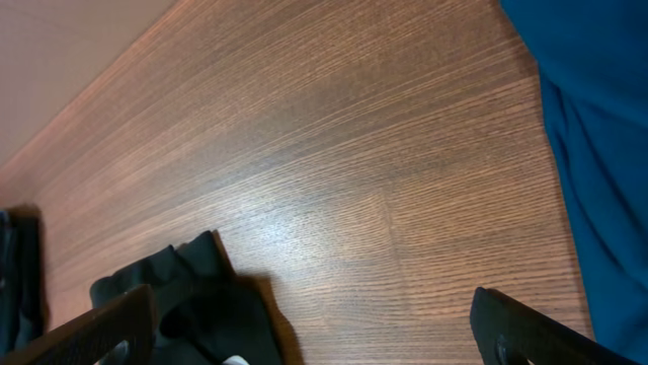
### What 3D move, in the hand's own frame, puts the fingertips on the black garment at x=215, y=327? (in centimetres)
It's 9.6 centimetres left, 17.0 centimetres down and 14.0 centimetres forward.

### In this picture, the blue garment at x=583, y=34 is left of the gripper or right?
Easy: right.

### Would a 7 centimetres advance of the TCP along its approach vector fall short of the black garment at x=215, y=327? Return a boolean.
True

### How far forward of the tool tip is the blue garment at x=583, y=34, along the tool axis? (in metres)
0.125 metres along the approach axis.

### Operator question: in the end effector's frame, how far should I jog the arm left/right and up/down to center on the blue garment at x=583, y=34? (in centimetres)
To line the gripper up with the blue garment at x=583, y=34 in its own frame, it should move 14.4 centimetres right and 7.0 centimetres up.

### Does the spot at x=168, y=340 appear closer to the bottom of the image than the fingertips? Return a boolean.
True.

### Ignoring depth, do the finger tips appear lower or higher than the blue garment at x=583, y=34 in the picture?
The finger tips are lower in the picture.

